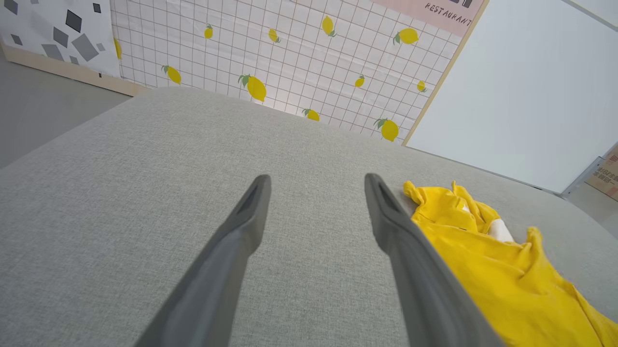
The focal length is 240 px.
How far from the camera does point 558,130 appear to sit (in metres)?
1.106

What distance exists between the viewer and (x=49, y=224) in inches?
7.26

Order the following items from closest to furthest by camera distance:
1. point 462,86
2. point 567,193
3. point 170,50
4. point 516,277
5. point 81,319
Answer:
point 81,319
point 516,277
point 170,50
point 462,86
point 567,193

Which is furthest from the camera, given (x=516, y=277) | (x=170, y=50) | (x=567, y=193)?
(x=567, y=193)

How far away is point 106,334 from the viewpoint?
146 millimetres

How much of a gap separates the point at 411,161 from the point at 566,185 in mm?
1552

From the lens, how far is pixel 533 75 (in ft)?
3.195

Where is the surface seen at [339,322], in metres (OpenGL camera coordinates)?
(0.025, -0.130, -0.188)

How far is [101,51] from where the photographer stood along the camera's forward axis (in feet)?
2.885

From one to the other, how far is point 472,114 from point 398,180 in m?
0.996

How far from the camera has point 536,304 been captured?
0.640 ft

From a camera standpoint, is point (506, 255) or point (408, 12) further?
point (408, 12)

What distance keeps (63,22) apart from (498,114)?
73.00 inches

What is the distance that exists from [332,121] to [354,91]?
149mm

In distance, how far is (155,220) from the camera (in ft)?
0.690

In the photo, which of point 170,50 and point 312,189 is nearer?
point 312,189

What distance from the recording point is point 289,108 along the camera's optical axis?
0.971 metres

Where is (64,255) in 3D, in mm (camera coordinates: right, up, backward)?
(-188, -71, -170)

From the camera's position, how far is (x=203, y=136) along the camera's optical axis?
0.324 meters

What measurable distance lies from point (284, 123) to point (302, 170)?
143 millimetres

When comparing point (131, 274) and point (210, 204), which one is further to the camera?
point (210, 204)

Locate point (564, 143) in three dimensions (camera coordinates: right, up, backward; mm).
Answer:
(1309, 105, -1141)

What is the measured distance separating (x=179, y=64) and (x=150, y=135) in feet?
2.472
